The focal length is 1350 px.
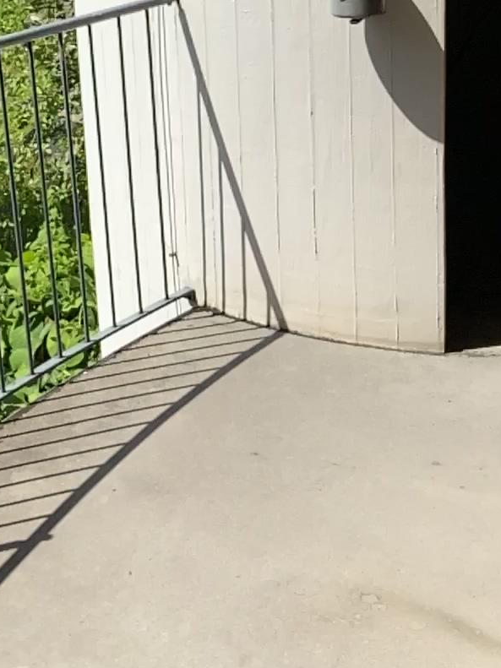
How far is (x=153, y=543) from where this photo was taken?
3.09 m

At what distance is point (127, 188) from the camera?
14.1 feet

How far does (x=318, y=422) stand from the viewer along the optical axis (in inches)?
143

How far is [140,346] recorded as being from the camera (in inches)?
161

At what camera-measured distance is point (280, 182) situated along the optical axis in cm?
402

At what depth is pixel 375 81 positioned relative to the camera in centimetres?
377

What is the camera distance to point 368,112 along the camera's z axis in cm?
381

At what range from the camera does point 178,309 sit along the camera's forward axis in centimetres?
437
